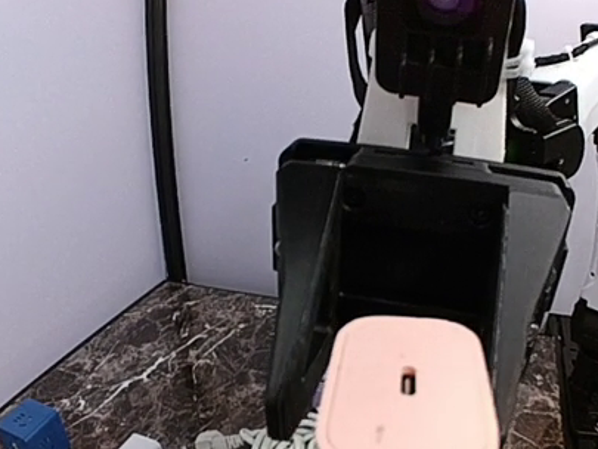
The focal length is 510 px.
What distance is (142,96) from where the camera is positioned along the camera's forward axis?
906mm

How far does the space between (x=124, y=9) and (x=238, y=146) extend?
331 millimetres

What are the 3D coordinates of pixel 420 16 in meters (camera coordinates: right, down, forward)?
(0.030, -0.054, 0.122)

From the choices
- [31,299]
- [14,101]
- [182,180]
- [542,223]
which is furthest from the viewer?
[182,180]

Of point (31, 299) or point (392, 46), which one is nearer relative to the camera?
point (392, 46)

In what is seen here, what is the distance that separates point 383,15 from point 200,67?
83.2cm

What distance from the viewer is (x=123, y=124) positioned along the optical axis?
863 millimetres

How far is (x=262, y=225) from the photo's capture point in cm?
95.1

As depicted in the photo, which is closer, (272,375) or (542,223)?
(272,375)

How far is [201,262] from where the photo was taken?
1.03 meters

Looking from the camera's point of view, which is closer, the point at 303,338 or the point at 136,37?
the point at 303,338

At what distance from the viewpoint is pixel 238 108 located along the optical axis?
2.932 ft

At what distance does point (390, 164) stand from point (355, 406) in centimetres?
9.5

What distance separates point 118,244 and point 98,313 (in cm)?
13.0

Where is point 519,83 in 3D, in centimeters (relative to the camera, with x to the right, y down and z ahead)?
(11.9, -8.0, 25.5)

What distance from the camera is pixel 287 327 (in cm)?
11.5

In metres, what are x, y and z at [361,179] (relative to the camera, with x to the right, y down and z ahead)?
(0.019, -0.014, 0.154)

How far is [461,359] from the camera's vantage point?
0.08 metres

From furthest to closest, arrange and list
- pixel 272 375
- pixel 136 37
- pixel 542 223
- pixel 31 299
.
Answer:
pixel 136 37, pixel 31 299, pixel 542 223, pixel 272 375

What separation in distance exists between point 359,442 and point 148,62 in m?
0.95

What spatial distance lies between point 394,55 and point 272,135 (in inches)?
30.06

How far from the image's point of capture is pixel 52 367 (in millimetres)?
715

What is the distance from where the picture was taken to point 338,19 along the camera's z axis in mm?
776
